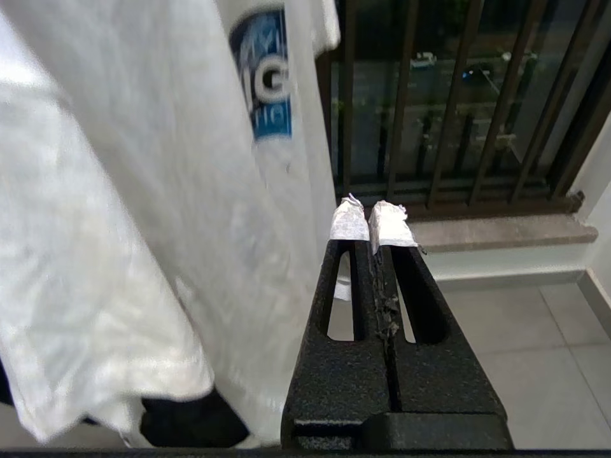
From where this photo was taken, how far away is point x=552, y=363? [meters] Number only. 1.122
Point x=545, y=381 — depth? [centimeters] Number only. 108.8
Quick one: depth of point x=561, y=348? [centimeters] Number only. 114.8
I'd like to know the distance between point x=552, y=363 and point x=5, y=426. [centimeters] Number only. 151.6
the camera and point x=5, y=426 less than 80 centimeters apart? No
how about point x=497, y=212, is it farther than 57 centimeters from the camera Yes
